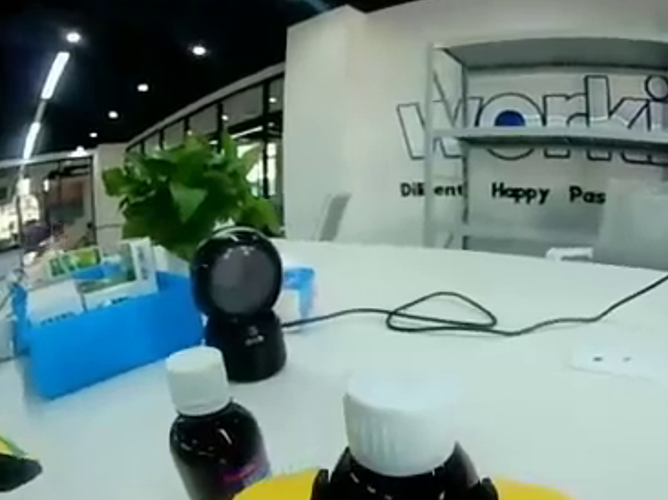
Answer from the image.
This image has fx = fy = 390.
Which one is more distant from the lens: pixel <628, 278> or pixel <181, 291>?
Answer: pixel <628, 278>
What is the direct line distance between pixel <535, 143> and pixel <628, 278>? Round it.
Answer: about 1.9 m
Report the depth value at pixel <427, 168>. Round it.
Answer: about 2.2 m
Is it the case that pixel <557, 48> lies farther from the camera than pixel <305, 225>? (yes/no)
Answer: no
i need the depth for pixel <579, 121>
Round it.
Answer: about 2.0 m
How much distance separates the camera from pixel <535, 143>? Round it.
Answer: about 2.1 m
